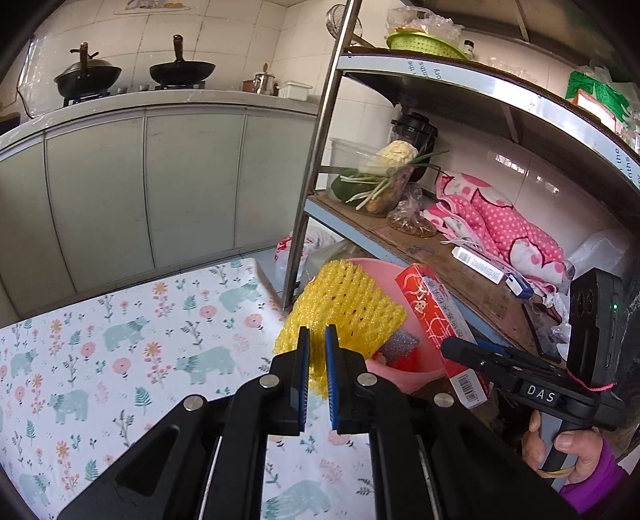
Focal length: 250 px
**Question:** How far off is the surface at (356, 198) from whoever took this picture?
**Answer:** 54.9 cm

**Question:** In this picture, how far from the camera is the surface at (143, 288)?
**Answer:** 26.8 cm

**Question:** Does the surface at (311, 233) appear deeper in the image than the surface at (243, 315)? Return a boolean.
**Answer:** true

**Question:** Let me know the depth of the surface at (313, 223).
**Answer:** 124.5 cm

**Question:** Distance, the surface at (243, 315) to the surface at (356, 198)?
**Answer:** 38.4 cm

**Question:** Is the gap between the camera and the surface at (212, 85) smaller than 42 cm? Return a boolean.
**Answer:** false

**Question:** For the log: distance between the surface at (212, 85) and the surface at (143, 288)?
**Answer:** 135.5 cm

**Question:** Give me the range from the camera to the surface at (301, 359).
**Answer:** 8.8 cm

